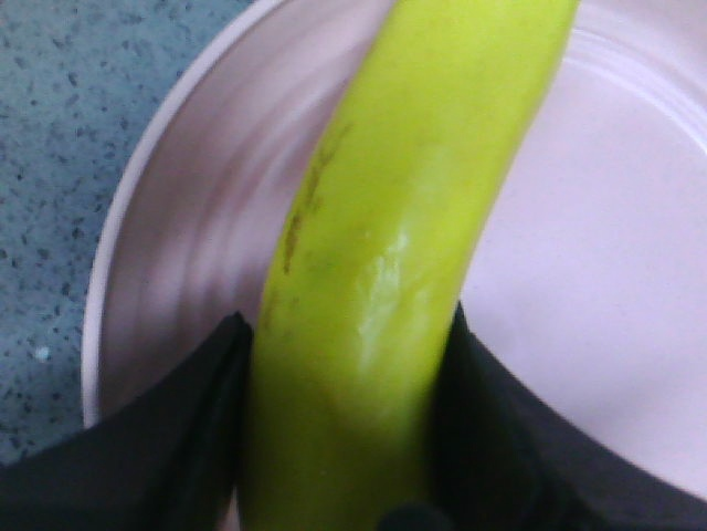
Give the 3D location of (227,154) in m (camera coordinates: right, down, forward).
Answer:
(-0.031, -0.021, 0.133)

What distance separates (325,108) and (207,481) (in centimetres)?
9.2

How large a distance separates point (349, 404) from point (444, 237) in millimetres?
35

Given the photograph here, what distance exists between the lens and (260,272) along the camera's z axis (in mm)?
139

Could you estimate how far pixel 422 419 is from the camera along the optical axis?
104mm

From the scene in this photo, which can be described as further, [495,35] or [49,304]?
[49,304]

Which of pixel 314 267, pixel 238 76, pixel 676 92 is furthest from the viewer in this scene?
pixel 676 92

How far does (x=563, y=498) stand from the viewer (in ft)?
0.216

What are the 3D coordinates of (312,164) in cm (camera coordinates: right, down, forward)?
(-0.8, -1.5, 10.8)

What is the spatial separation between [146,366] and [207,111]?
59 mm

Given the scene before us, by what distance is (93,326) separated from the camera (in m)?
0.111

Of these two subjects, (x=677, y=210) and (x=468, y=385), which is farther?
(x=677, y=210)

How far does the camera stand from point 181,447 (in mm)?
75

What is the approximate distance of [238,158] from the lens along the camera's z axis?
0.445 ft

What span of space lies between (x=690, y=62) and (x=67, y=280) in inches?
6.77

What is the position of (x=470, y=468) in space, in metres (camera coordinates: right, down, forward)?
(0.020, 0.039, 0.094)

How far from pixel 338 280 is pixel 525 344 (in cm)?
7.1

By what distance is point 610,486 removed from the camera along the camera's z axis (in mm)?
68

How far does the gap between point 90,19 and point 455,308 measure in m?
0.121

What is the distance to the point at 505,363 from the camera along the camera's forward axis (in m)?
0.144

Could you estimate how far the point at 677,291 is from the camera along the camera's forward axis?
151mm

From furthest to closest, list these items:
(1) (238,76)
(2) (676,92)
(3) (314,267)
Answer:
(2) (676,92) → (1) (238,76) → (3) (314,267)

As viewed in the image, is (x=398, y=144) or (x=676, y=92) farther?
(x=676, y=92)
